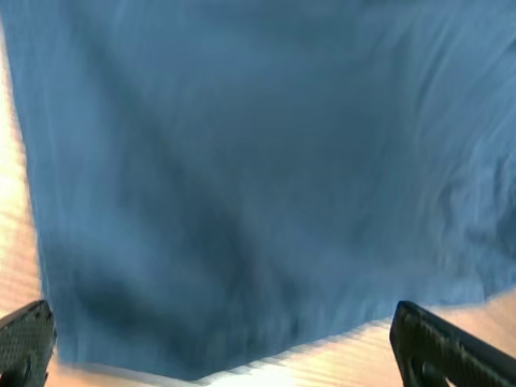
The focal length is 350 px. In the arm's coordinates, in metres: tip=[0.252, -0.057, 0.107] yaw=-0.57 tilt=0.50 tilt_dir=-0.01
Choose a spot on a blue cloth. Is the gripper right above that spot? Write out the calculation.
Blue cloth: at (281, 144)
Where the gripper would land: (135, 212)
Offset right in the image ≈ 0.100 m
Offset up in the image ≈ 0.039 m
Image right, in the arm's axes = (cos(yaw), sin(yaw)) = (cos(-0.57), sin(-0.57)) = (0.842, -0.540)
Image up, in the arm's axes = (-sin(yaw), cos(yaw)) = (0.540, 0.842)
Move = offset right * image right + offset up * image up = 0.100 * (0.842, -0.540) + 0.039 * (0.540, 0.842) = (0.105, -0.021) m
Target = tip + move = (0.252, -0.057) + (0.105, -0.021) = (0.357, -0.078) m
Length of the move = sqrt(0.105^2 + (-0.021)^2) = 0.107 m
Lined up (within 0.02 m)? 0.107 >= 0.02, so no
